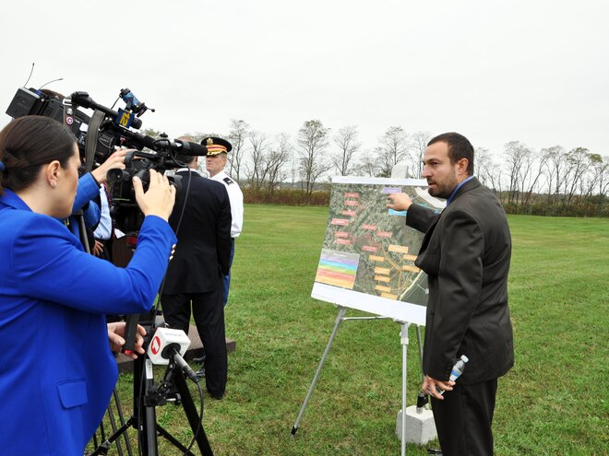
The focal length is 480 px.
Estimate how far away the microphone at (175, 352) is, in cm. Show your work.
Edges: (146, 353), (197, 374)
True size across the line of sight ≈ 25.8 cm
Apparent size = √((197 − 146)² + (374 − 353)²) = 55 px
Depth = focal length × true size / apparent size = 480 × 25.8 / 55 = 225.2 cm
